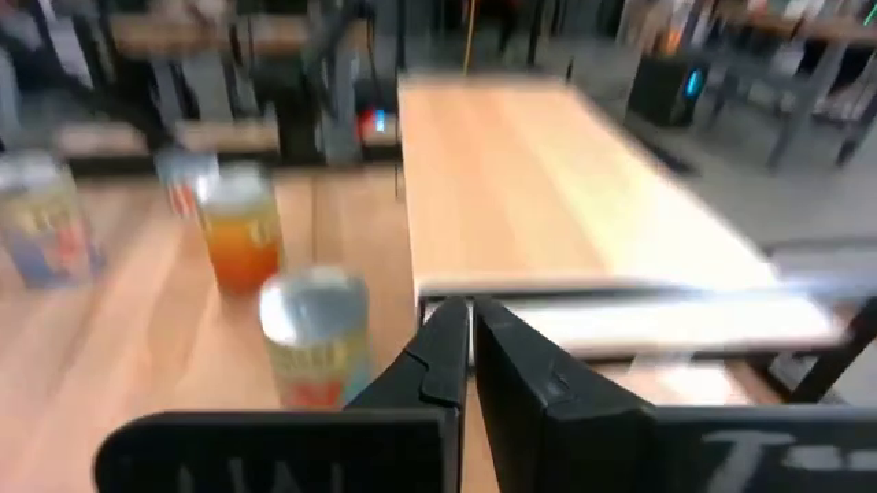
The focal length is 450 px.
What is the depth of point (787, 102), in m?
3.141
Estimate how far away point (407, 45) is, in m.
4.518
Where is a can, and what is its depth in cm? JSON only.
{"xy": [311, 300], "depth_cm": 28.1}
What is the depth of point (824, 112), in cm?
293.0
